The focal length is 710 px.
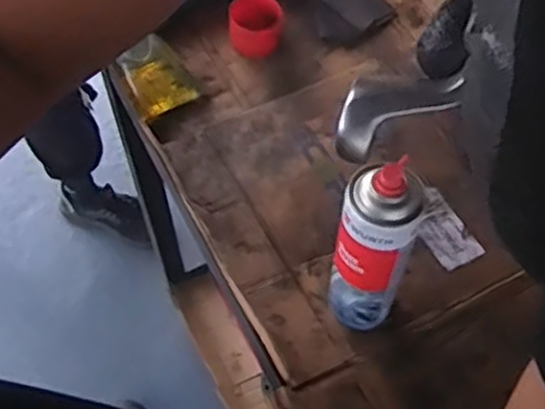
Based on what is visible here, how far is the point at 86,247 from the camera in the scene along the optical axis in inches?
66.97

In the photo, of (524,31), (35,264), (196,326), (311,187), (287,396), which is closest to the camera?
(524,31)

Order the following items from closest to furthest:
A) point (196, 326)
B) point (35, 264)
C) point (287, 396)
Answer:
point (287, 396) < point (196, 326) < point (35, 264)

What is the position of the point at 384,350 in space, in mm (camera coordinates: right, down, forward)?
(109, 142, 696)

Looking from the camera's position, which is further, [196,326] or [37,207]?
[37,207]

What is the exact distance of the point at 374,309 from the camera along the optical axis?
68.7 centimetres

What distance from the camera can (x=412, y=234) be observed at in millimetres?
577

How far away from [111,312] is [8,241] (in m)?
0.418

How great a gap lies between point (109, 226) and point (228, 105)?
2.951 ft

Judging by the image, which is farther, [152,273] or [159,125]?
[152,273]

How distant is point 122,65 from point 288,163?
0.249 m

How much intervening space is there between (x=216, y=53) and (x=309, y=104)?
14.6 centimetres

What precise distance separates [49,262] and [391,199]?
1.334 m

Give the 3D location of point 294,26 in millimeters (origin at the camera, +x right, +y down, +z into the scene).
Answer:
(28, -234, 937)

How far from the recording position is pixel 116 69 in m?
0.895

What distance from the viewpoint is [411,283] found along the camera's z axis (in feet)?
2.475

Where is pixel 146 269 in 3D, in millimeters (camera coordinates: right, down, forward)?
(-297, 152, 1670)

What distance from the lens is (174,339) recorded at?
158.3 centimetres

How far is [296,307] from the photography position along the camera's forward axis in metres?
0.746

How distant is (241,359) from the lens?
1.578m

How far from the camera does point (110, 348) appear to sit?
1.602 m

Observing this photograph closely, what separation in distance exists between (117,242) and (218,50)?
0.880 meters

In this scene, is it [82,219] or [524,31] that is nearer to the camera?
[524,31]
